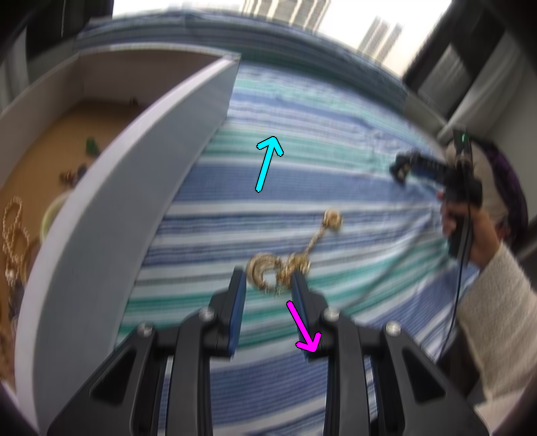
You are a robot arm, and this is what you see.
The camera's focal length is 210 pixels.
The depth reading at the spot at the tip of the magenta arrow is 0.063 m.
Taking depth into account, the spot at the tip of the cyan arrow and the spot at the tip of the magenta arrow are 0.269 m apart.
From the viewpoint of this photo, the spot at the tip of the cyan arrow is 0.277 m away.
